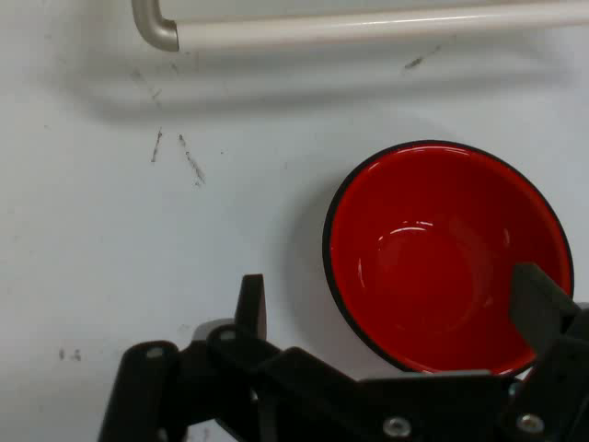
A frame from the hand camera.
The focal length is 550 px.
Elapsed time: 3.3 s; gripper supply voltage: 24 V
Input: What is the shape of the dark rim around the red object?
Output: Round
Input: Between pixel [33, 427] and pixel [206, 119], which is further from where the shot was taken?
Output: pixel [206, 119]
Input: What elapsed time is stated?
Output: The stated elapsed time is 3.3 s.
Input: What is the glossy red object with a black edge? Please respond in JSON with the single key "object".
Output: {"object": "bowl"}
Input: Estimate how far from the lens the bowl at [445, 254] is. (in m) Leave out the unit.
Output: 0.369
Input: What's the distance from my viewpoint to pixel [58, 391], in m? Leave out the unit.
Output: 0.326
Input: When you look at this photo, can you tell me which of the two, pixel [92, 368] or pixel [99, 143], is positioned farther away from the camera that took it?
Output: pixel [99, 143]
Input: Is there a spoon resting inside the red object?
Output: No, there is not.
